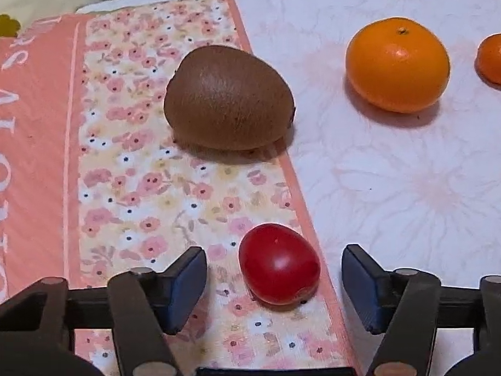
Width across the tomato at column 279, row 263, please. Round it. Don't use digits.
three centimetres

